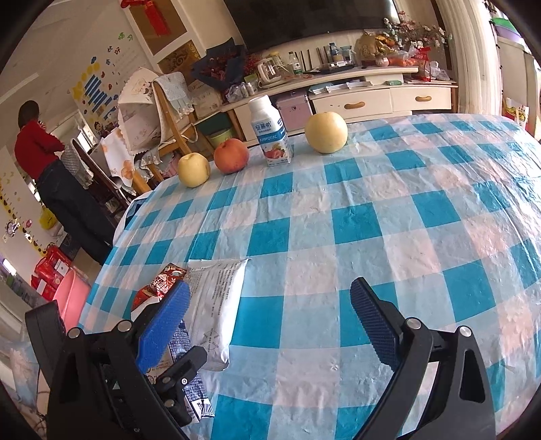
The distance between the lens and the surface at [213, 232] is 32.5 cm.
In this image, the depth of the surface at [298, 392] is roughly 13.3 cm.
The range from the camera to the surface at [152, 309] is 7.8 cm.
